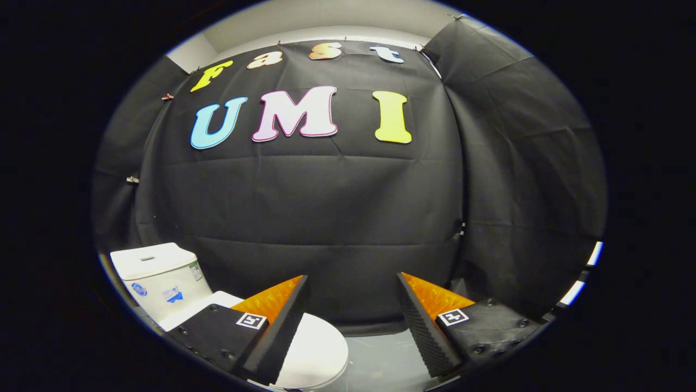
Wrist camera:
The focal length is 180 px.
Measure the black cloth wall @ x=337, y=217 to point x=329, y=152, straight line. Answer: 28.3 cm
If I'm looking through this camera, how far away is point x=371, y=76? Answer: 66.1 cm
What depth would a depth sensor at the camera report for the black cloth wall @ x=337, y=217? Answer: 64.4 cm
